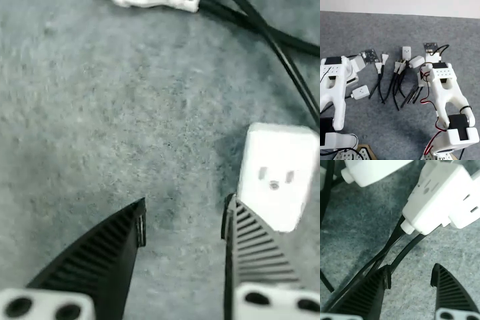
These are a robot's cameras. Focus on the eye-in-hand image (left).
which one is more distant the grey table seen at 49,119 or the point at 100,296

the grey table seen at 49,119

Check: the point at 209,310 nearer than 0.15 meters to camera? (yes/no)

no

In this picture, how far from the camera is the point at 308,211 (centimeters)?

approx. 15.9 centimeters

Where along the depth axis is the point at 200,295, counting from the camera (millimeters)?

approx. 198 millimeters

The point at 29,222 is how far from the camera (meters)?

approx. 0.222 meters

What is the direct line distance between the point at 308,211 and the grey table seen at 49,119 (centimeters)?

approx. 16.0 centimeters

